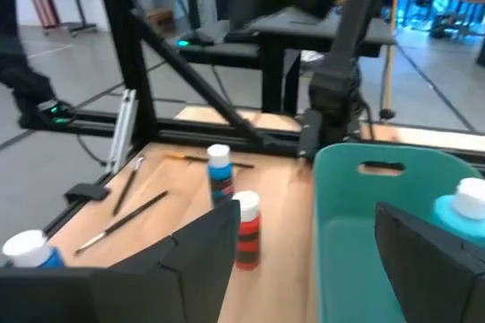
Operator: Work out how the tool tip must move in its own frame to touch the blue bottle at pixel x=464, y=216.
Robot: 5.3 in to the right; 2.6 in down; 4.3 in forward.
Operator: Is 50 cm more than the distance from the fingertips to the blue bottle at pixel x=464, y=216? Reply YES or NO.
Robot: YES.
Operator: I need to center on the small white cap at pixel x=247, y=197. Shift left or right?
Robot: Left.
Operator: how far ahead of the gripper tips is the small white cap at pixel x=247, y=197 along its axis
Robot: 7.1 in.
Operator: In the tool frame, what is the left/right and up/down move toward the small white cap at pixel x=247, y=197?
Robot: 1.9 in to the left; 3.4 in down.
